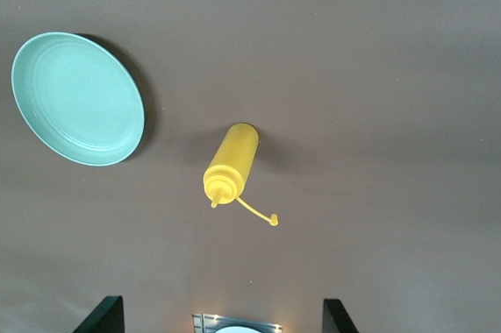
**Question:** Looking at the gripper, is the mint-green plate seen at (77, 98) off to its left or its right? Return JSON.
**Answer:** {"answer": "left"}

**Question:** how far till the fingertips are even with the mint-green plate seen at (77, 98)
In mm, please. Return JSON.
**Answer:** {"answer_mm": 322}

